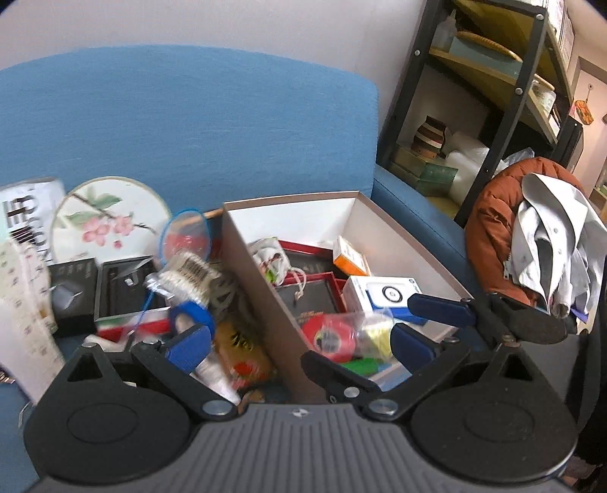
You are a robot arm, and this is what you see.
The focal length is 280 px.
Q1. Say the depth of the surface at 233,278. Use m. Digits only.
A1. 0.375

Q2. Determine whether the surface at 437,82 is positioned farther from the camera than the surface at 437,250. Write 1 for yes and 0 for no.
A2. 1

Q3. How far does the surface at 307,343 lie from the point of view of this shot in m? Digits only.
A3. 0.247

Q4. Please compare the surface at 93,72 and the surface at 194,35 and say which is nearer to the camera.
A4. surface at 93,72

